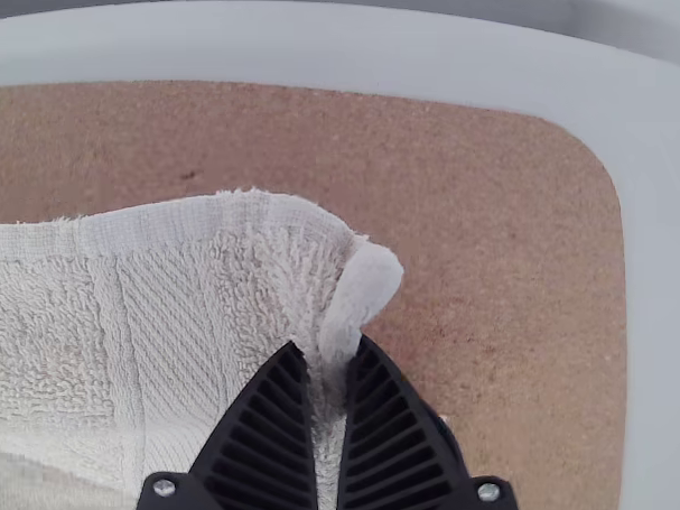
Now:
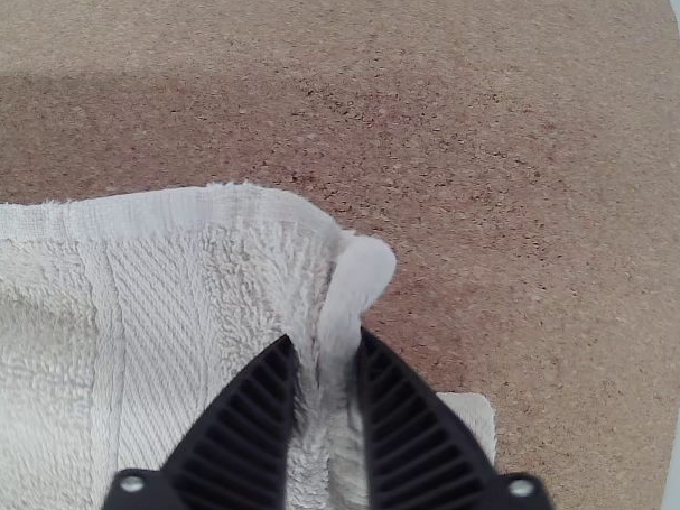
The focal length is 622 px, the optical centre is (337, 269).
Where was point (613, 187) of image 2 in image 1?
[548, 394]
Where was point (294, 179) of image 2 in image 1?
hidden
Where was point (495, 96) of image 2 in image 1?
[443, 332]
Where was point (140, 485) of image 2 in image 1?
on the gripper
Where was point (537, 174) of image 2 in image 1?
[479, 396]
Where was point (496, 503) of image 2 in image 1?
on the gripper
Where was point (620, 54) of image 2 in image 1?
[561, 261]
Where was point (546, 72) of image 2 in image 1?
[489, 298]
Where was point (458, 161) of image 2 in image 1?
hidden
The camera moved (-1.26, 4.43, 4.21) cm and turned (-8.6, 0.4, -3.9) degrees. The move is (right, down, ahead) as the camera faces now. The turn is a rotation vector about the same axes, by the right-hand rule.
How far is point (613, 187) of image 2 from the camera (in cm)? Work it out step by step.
In image 1: (548, 394)
Lens distortion: too large to triangulate
Depth ≈ 17.4 cm
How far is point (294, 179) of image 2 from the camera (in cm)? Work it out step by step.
In image 1: hidden, so can't triangulate
Depth ≈ 16.8 cm
